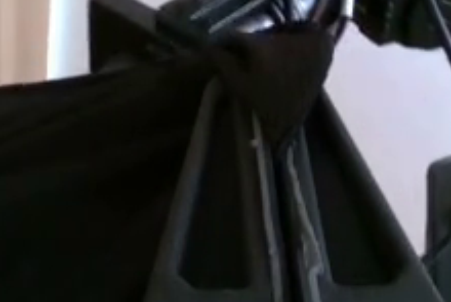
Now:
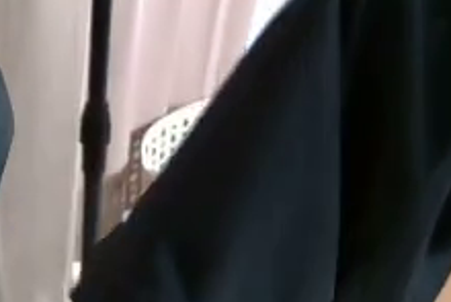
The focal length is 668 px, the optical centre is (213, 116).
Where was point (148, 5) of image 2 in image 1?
out of view
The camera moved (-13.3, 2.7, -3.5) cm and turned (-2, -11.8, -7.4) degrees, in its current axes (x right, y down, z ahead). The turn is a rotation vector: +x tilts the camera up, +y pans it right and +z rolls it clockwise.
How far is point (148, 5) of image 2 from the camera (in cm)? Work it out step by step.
Same point in image 1: out of view, so can't triangulate
Estimated depth ≈ 115.0 cm
